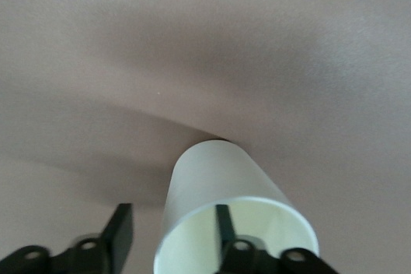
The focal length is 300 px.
sideways alignment to the cup at (212,176): 21 mm to the right
Own-frame vertical fingertip shift toward the cup at (212,176): Up
